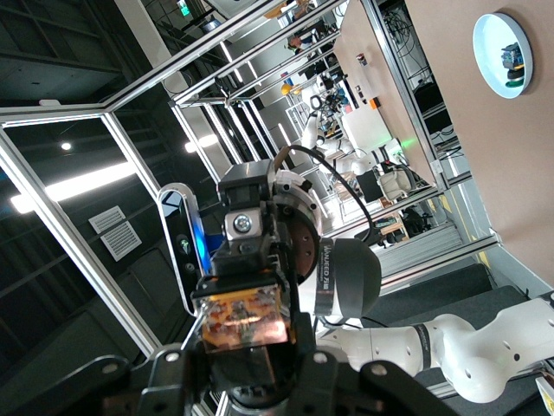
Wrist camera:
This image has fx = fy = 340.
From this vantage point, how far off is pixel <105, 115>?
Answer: 133.3 centimetres
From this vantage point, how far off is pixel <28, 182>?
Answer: 87.5 centimetres
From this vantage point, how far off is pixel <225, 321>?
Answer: 13.6 centimetres
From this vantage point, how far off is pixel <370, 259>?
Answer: 41.7 centimetres
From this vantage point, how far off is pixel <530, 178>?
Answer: 85.5 centimetres
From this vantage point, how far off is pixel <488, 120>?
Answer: 93.4 centimetres
